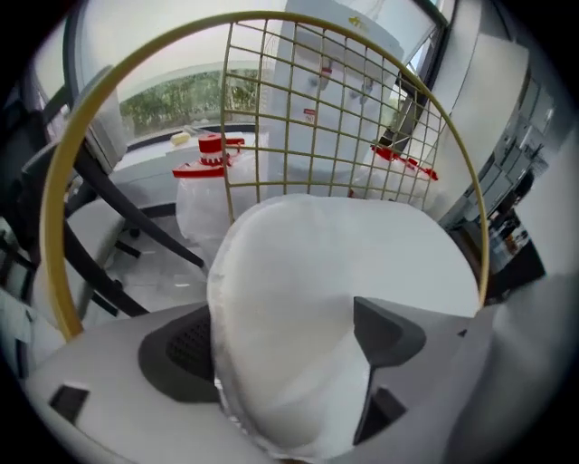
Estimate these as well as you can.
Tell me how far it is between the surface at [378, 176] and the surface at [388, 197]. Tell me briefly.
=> They're about 0.15 metres apart.
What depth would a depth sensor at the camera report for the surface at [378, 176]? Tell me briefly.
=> 0.57 metres.
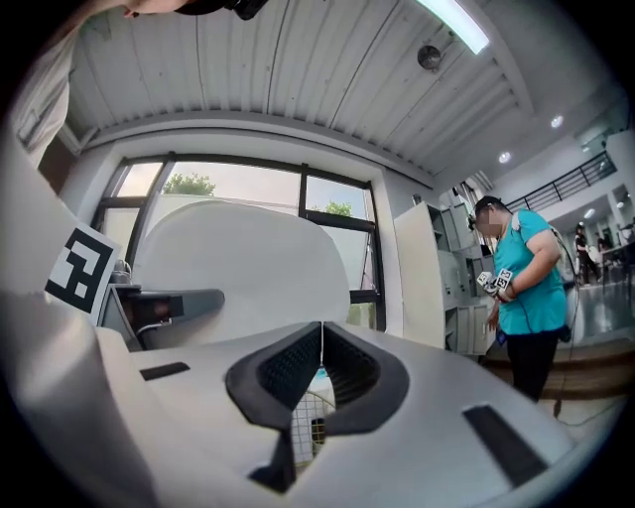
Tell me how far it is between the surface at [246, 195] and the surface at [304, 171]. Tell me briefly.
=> They're about 0.70 metres apart.
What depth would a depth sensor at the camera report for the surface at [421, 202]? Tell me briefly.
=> 1.13 metres.
